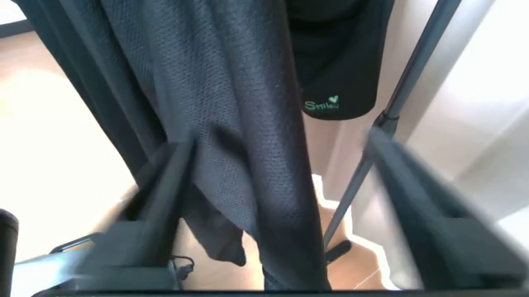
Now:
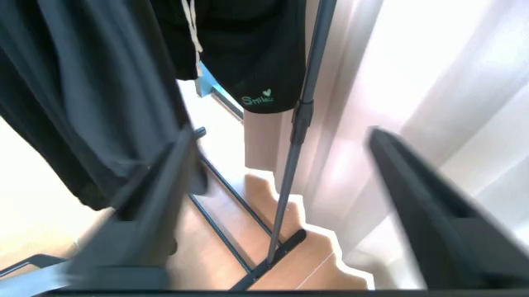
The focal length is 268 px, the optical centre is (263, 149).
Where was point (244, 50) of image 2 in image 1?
[314, 52]
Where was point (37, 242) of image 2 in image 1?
[95, 219]
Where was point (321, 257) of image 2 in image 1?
[366, 273]
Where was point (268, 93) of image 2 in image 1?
[334, 100]
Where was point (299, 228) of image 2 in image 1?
[344, 238]
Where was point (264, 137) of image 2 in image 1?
[318, 141]
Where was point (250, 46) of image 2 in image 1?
[321, 48]
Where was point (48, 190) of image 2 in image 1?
[107, 173]
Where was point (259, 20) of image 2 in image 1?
[335, 20]
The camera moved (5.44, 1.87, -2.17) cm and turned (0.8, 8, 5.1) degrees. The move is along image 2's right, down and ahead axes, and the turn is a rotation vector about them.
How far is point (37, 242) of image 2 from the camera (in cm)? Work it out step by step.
Match in image 1: (95, 219)
Lens distortion: small
Corrected for the turn = (95, 219) rotated by (-0.8, -8, -5.1) degrees = (45, 249)
Disparity in x = 45 - 37 = 8 px, too small to triangulate
Depth by eye: about 97.7 cm
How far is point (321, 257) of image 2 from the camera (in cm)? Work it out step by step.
Match in image 1: (366, 273)
Lens distortion: small
Corrected for the turn = (366, 273) rotated by (-0.8, -8, -5.1) degrees = (336, 264)
Disparity in x = 336 - 321 = 15 px
Pixels from centre = 336 - 263 = 73 px
Depth = (focal length * move right - pixels from centre * move ahead) / disparity = (268 * 5.44 - 73 * (-2.17)) / 15 = (1457.92 - (-158.41)) / 15 = 1616.33 / 15 = 107.8 cm
